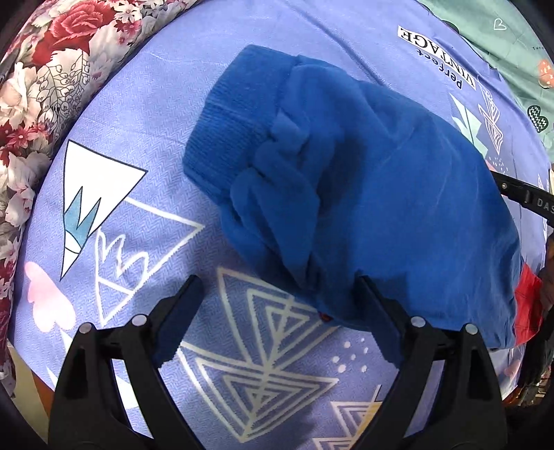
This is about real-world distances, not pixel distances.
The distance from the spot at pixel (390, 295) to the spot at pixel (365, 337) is 44 mm.
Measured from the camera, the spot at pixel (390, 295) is 103 mm away.
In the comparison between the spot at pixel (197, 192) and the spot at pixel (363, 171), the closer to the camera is the spot at pixel (363, 171).
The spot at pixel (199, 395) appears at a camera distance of 94 mm.
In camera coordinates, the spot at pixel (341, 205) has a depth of 108 mm.
